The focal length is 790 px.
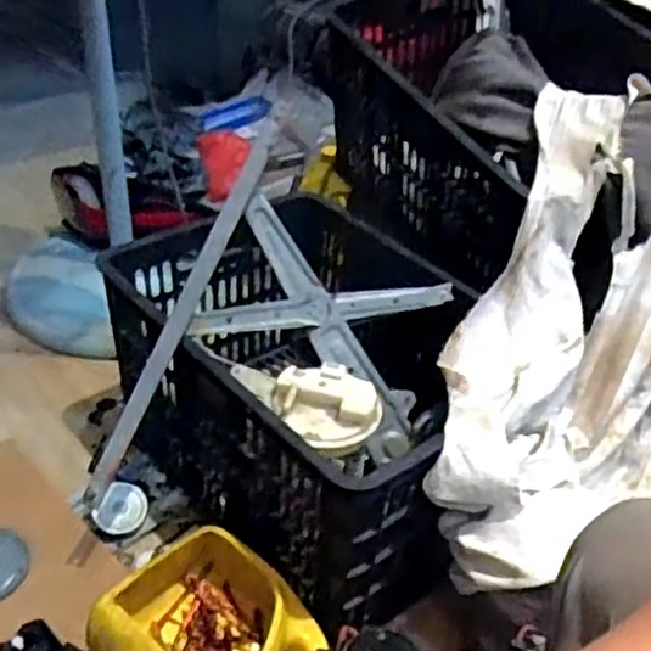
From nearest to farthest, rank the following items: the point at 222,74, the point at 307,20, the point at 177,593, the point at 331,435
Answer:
the point at 331,435, the point at 177,593, the point at 307,20, the point at 222,74

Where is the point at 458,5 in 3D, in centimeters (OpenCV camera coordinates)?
(21.6, -51.7, 131.2)

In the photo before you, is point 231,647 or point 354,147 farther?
point 354,147

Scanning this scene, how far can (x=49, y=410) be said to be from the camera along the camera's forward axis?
3.872ft

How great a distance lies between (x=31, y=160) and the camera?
6.061 feet

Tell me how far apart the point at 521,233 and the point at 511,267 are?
40 mm

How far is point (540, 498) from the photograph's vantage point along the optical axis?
802 millimetres

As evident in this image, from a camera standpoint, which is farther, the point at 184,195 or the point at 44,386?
the point at 184,195

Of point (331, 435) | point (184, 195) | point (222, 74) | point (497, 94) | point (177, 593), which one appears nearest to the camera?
point (331, 435)

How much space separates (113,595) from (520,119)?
2.397 ft

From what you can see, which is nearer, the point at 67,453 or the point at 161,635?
the point at 161,635

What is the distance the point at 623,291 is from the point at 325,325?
1.191ft

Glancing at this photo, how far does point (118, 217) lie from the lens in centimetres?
138.9

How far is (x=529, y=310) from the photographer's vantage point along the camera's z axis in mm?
909

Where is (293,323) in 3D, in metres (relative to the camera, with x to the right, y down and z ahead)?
(-0.035, -0.002, 0.894)

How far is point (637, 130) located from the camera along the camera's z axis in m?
0.926

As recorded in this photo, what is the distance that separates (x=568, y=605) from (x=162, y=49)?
1.962 m

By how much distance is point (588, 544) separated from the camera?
437mm

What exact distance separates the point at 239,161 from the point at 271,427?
885 mm

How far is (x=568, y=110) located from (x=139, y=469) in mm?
733

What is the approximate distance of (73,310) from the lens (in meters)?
1.339

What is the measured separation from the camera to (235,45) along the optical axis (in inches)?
83.11

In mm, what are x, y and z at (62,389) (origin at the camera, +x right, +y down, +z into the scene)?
(-401, 100, 1215)
